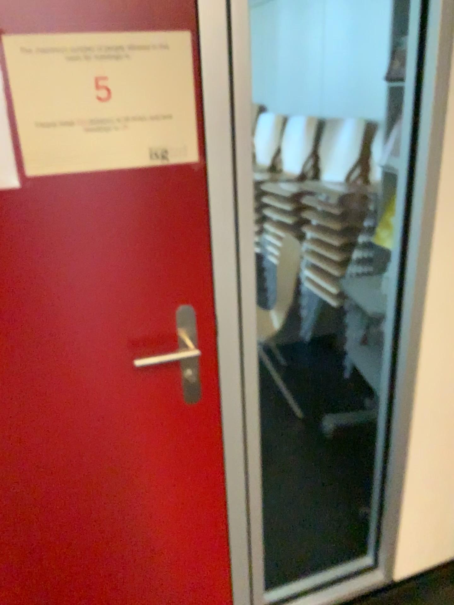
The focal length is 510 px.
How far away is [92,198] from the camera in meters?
0.90

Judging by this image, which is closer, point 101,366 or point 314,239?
point 101,366

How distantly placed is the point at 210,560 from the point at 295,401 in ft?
4.73

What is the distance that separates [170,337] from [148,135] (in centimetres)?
40

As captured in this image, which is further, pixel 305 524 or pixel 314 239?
pixel 314 239

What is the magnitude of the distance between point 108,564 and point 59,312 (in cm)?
64

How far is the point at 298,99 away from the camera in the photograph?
8.65ft

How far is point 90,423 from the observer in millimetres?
1050

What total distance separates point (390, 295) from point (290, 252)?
154cm

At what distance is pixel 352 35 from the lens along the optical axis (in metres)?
3.14

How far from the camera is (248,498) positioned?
1.29 m

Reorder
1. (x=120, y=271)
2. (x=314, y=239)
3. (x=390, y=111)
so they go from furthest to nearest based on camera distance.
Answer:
(x=314, y=239)
(x=390, y=111)
(x=120, y=271)

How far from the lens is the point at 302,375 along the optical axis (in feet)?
9.56

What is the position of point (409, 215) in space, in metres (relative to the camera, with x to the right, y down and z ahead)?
(0.45, -0.20, 1.27)

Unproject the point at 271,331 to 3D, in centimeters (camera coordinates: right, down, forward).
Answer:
(25, 19, 284)

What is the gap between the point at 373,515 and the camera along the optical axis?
1623 mm

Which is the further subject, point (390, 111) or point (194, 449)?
point (390, 111)

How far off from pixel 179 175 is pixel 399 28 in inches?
67.9

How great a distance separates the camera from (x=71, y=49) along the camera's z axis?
807 millimetres

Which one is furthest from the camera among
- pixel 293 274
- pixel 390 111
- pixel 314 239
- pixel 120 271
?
pixel 293 274

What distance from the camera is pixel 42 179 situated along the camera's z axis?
86cm

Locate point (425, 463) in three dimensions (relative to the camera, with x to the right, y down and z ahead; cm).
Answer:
(57, 48, 147)

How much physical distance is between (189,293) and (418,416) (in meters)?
0.77
